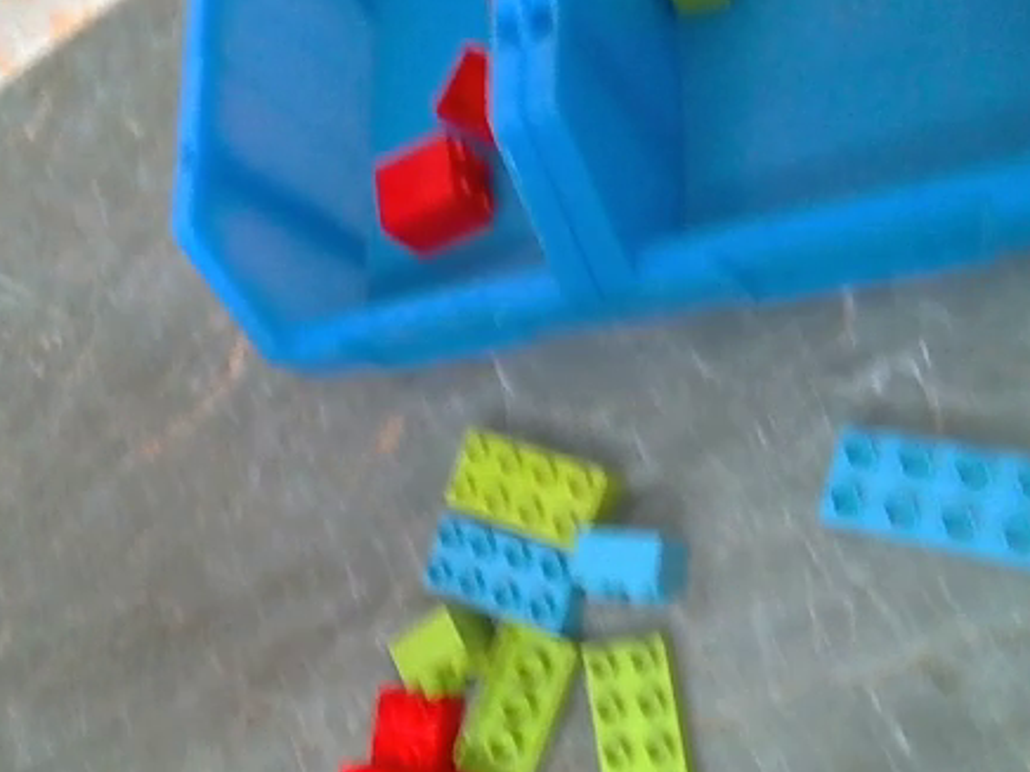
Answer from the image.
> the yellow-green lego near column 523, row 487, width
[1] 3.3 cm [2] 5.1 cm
1
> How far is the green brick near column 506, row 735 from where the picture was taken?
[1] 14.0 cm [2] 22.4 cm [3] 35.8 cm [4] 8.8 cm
3
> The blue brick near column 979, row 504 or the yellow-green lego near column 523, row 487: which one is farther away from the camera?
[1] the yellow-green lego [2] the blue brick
1
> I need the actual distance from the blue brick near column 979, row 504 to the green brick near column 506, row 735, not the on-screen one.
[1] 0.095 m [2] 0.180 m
2
